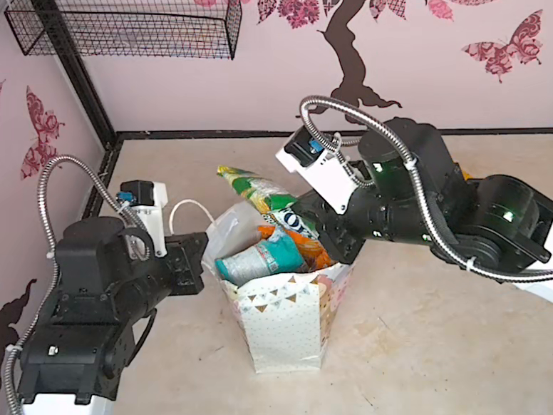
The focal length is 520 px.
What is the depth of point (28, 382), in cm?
44.9
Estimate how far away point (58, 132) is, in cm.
105.6
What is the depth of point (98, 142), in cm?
122.1
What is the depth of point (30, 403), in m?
0.441
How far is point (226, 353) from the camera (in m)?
0.899
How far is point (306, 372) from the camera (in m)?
0.874
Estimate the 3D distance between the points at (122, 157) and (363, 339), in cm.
69.1
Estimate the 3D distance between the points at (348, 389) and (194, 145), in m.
0.680
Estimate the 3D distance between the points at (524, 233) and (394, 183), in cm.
11.5
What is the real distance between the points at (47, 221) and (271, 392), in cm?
52.3
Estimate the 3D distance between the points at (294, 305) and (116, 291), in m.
0.263
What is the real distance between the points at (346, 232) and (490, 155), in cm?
73.7
